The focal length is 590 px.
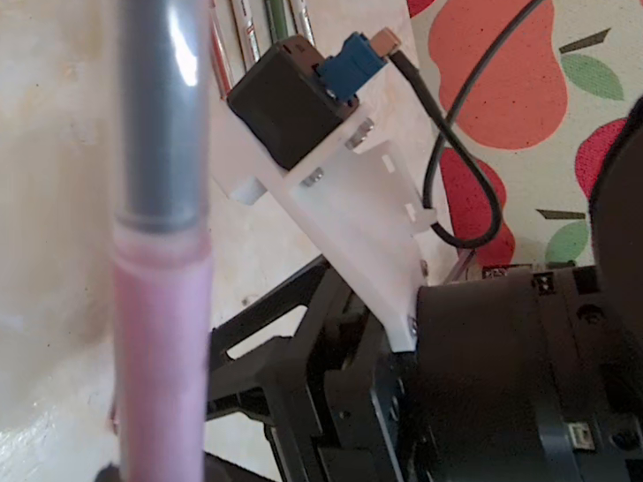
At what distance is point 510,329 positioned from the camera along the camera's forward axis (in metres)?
0.196

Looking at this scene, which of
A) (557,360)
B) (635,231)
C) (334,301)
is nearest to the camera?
(635,231)

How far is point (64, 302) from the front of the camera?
24.2 centimetres

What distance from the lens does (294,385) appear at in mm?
182

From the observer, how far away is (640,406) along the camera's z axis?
0.181m

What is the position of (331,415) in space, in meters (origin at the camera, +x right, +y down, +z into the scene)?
(0.000, 0.044, 0.177)

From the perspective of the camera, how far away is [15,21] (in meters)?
0.221

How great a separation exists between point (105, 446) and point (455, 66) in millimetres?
620

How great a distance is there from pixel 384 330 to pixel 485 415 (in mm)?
33

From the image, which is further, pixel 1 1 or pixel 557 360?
pixel 1 1

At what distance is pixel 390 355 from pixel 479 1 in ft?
2.045

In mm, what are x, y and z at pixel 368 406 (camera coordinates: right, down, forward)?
(10, 40, 173)

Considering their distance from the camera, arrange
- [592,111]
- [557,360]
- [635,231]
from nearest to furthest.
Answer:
[635,231] < [557,360] < [592,111]

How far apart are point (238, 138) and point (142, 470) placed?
122mm

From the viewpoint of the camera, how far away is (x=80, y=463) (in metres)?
0.247

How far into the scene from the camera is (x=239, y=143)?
0.616ft

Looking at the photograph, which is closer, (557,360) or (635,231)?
(635,231)

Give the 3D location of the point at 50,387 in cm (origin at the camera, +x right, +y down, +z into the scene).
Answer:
(-11.2, 5.8, 23.5)

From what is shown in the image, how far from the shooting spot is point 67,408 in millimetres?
242

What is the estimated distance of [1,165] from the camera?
21.4cm

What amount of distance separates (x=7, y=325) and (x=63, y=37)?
122 millimetres

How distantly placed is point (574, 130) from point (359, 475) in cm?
63.3
